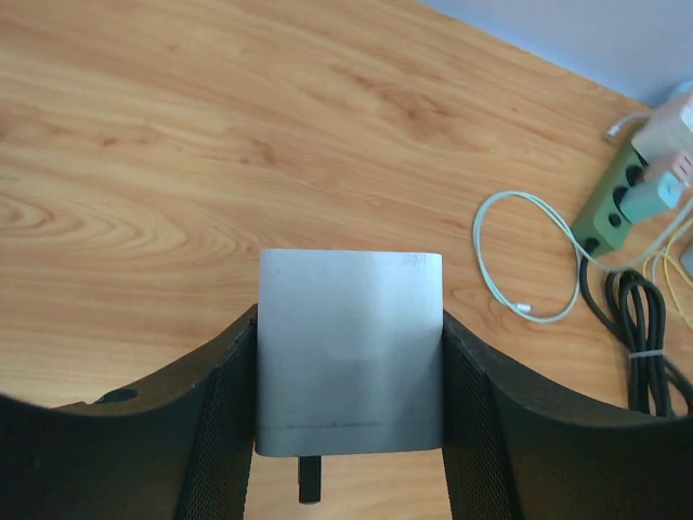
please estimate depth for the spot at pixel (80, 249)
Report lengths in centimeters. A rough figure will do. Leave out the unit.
28
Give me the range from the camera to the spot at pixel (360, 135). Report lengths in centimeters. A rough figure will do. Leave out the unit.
39
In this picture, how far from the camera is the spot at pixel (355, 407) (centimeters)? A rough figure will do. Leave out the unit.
11
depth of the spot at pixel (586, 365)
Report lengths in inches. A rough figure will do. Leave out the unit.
16
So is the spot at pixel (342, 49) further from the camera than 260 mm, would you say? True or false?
true
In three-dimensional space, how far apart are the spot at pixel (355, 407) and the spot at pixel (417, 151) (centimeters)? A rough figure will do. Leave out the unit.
34
